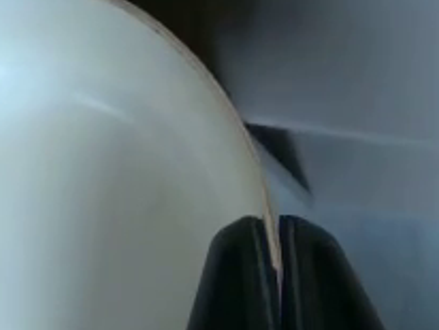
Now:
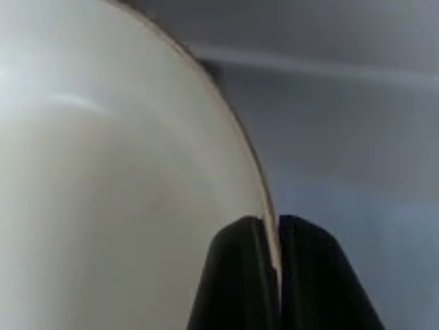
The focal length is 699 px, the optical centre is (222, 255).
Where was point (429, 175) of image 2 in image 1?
out of view
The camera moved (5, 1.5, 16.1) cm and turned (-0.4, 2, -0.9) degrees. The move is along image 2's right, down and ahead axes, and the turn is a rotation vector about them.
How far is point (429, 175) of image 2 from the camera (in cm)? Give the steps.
In image 1: out of view, so can't triangulate
Depth by eye ≈ 61.7 cm
